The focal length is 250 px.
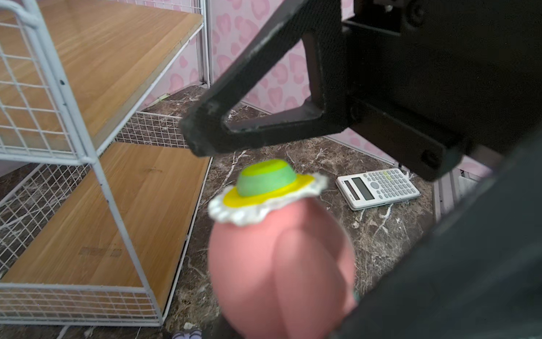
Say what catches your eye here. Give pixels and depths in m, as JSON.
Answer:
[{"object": "green-and-yellow hat", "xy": [268, 182], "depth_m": 0.067}]

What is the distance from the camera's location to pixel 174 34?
296 mm

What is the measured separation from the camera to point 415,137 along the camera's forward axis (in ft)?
0.28

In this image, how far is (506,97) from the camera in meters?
0.06

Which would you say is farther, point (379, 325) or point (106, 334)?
point (106, 334)

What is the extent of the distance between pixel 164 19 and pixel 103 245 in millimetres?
301

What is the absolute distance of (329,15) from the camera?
0.292ft

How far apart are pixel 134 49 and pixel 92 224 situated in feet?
0.85

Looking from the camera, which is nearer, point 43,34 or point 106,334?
point 43,34

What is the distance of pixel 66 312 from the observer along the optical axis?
31.2 cm

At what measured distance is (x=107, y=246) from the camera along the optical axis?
368mm

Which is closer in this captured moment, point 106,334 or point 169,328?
point 169,328

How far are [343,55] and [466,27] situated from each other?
51 millimetres

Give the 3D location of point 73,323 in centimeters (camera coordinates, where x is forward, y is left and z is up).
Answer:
(31.1, 22.0, -16.0)

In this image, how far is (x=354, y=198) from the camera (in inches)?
18.62

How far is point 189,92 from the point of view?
28.31 inches

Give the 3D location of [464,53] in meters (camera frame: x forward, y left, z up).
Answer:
(0.058, -0.051, 0.029)

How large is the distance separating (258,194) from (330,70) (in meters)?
0.07
